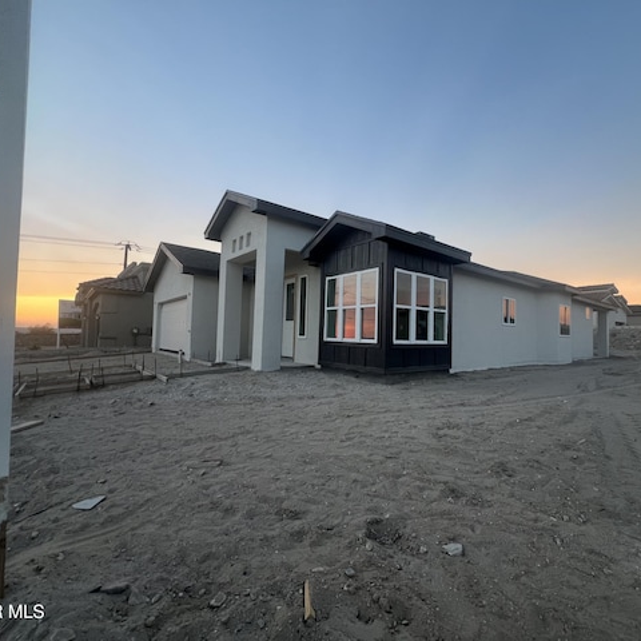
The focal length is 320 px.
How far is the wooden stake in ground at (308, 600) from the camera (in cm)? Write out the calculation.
Opposite edges: (308, 579), (309, 621)
True span ≈ 20.8 cm
Span in pixels = √((309 − 308)² + (621 − 579)²) = 42 px
Depth = focal length × true span / span in pixels = 320 × 20.8 / 42 = 158.5 cm
